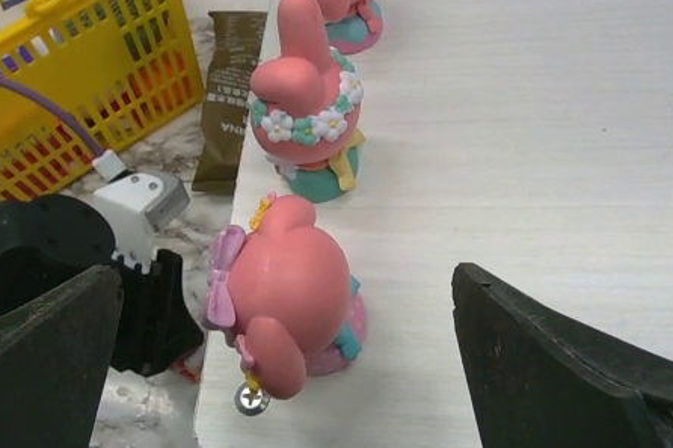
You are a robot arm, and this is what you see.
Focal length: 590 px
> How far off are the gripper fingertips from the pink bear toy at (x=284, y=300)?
Approx. 1.3cm
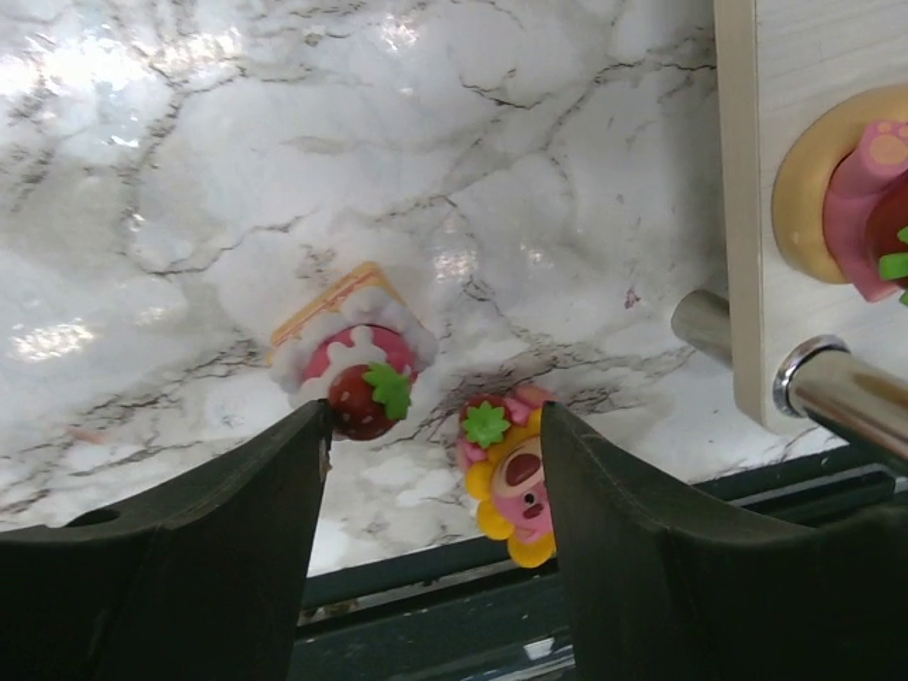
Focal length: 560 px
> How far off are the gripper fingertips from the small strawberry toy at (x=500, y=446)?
Approx. 7.3cm
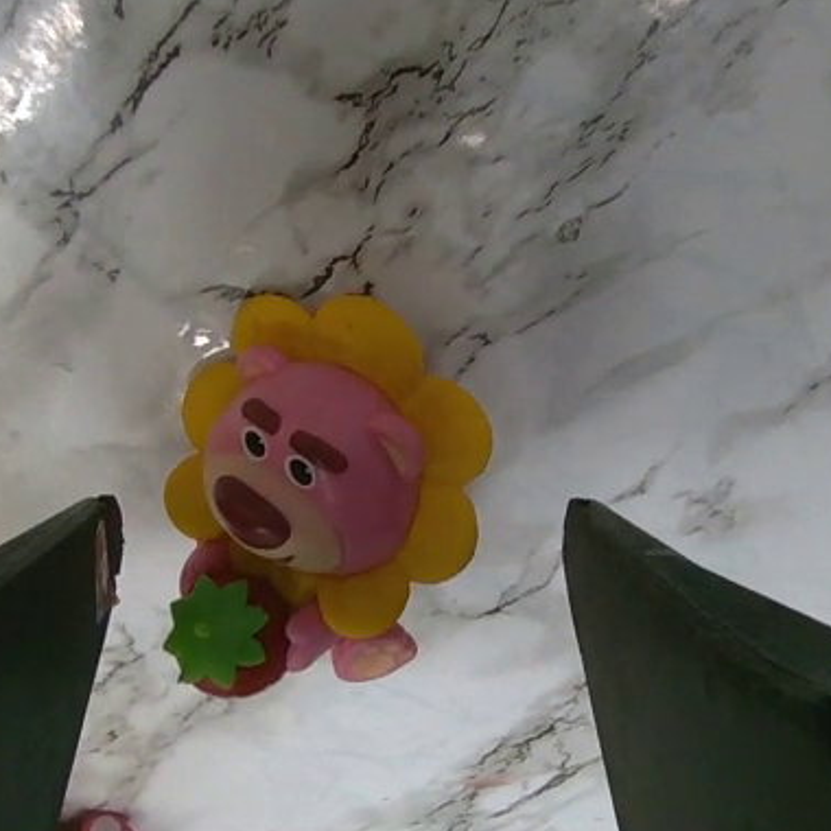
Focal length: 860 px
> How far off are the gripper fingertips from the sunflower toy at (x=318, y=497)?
Approx. 2.3cm
